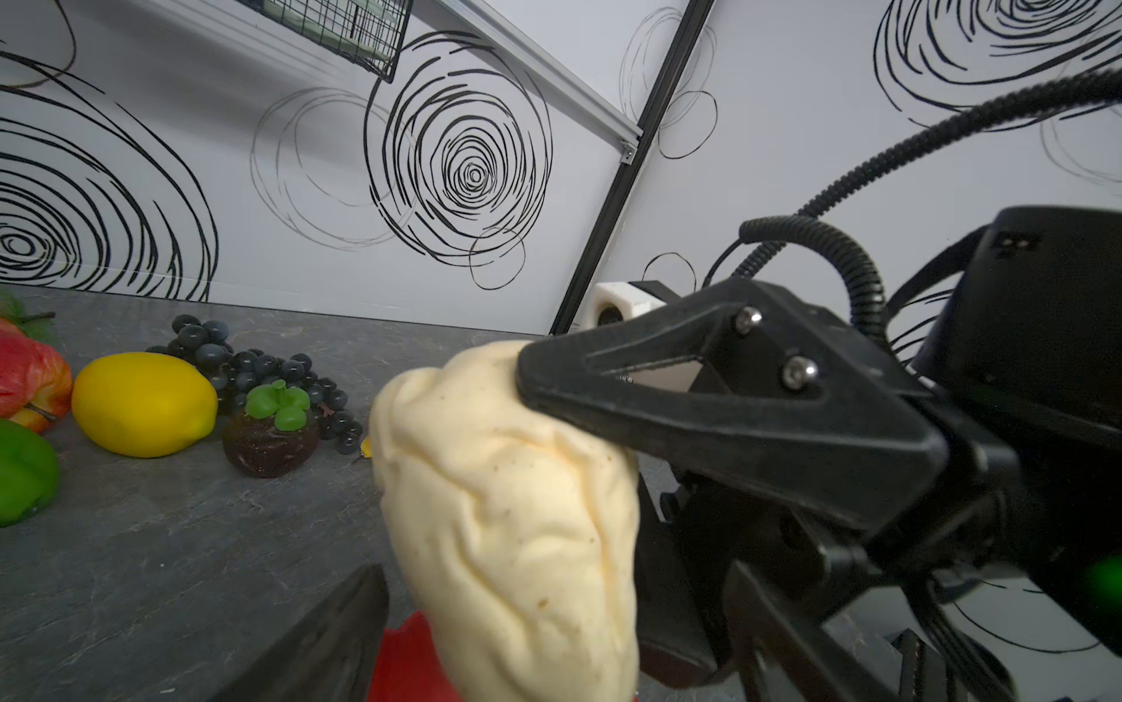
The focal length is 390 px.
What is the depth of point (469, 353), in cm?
9.3
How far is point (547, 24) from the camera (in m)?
0.586
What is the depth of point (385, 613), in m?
0.095
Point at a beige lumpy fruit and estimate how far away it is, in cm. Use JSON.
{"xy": [508, 501], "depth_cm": 7.5}
